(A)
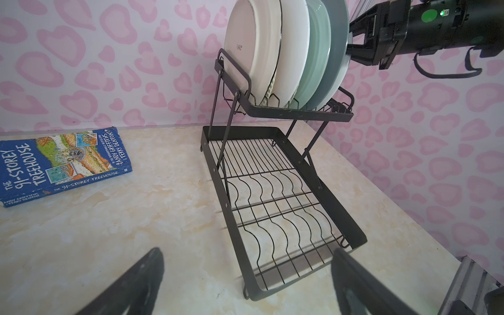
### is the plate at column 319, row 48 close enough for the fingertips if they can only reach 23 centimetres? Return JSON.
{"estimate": false}

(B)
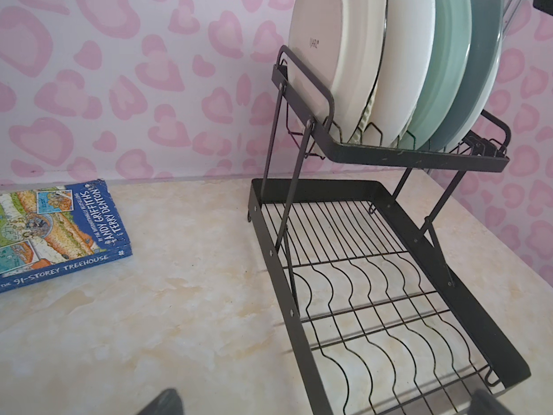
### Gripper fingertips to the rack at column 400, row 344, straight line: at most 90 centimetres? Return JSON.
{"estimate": true}

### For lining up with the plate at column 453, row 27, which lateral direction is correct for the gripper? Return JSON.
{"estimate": "right"}

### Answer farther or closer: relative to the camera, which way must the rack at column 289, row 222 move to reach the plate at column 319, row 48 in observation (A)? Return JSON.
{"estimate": "closer"}

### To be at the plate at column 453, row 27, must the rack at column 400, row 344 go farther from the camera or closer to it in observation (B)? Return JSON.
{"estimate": "closer"}

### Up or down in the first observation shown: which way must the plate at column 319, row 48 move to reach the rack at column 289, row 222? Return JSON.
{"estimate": "down"}

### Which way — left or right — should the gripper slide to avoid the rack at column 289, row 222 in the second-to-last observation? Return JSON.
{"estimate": "left"}

